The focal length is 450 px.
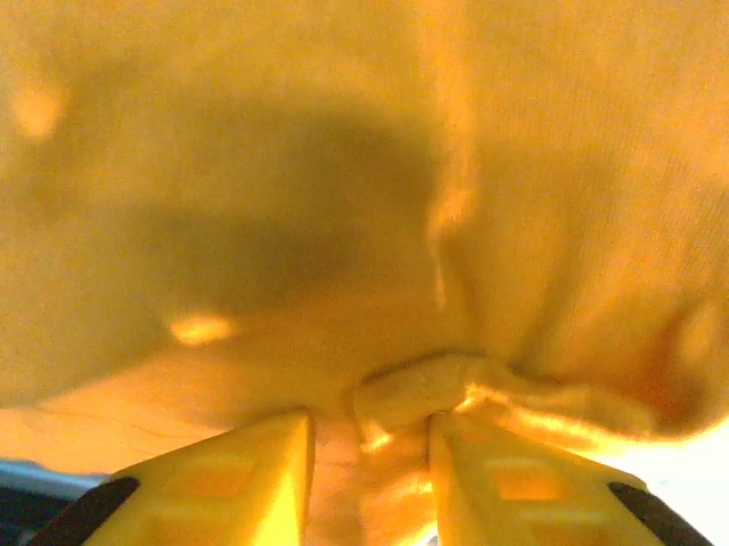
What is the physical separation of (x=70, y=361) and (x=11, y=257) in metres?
0.026

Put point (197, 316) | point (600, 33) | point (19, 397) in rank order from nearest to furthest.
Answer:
point (600, 33), point (197, 316), point (19, 397)

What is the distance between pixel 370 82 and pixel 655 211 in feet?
0.155

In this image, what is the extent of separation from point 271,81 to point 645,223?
0.200 ft

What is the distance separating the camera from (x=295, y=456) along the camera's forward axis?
77 mm

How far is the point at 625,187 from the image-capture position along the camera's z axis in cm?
6.5

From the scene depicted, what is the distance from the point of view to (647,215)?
0.221 ft

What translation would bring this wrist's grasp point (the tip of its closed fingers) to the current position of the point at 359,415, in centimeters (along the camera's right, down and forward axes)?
(-0.2, -0.7, -0.8)

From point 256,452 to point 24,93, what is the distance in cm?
7.1

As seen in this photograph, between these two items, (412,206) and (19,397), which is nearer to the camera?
(412,206)

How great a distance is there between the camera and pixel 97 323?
3.73 inches

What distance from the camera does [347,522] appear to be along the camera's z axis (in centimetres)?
9.6

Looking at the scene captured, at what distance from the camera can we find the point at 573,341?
0.077 meters

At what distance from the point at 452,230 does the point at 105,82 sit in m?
0.063

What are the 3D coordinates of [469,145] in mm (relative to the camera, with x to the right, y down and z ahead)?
(16, -19, 65)

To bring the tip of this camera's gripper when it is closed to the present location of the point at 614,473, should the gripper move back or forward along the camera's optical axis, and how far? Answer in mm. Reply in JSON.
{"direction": "back", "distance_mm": 29}

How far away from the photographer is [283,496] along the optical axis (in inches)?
2.65

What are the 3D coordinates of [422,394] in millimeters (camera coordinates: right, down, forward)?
(11, 22, 82)

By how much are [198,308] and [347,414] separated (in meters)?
0.036

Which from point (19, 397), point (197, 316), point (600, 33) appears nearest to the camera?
point (600, 33)

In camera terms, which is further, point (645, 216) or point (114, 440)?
point (114, 440)

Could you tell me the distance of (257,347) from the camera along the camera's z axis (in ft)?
0.288

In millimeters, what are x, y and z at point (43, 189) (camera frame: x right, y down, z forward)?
(-61, -16, 83)

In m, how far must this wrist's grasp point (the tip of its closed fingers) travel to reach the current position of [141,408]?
0.054

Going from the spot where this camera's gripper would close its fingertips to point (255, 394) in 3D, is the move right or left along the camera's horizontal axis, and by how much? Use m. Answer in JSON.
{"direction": "left", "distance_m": 0.024}

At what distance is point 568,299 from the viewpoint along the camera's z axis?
2.92 inches
